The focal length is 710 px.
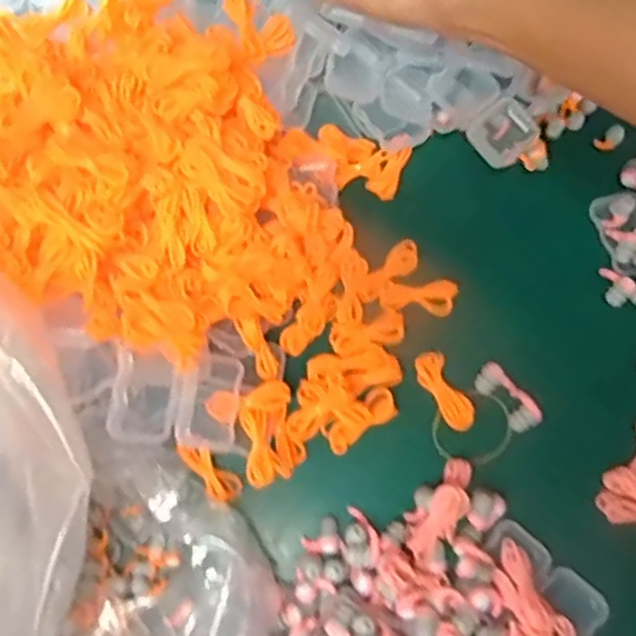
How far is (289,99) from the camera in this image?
46.7cm

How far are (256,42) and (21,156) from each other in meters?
0.153

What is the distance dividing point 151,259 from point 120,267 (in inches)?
0.69

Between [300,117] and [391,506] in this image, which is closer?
[300,117]

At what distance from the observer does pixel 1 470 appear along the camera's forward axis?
1.003ft

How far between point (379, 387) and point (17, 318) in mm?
222

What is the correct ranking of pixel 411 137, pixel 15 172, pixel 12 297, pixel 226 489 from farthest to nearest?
pixel 411 137 → pixel 226 489 → pixel 15 172 → pixel 12 297

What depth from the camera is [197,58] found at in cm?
38.8

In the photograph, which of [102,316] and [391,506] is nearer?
[102,316]

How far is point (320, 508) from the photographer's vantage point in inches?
26.08

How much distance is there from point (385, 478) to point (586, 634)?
28.8 cm

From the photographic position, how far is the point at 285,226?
0.428 m

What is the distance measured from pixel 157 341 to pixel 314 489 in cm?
31.8

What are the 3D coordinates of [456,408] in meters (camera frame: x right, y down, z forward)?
(0.085, 0.056, 0.446)

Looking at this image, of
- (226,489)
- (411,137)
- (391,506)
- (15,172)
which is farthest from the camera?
(391,506)

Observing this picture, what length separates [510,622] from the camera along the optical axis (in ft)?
1.359

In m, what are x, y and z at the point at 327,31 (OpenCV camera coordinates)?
(0.006, -0.181, 0.446)

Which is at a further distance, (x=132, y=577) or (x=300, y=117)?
(x=300, y=117)

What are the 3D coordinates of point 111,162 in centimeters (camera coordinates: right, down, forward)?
(-10.9, -8.2, 36.9)

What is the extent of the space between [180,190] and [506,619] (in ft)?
1.002

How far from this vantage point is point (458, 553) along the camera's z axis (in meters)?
0.426

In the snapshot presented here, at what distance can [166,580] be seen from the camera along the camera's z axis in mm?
419

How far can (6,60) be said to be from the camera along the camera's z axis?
40.7 centimetres
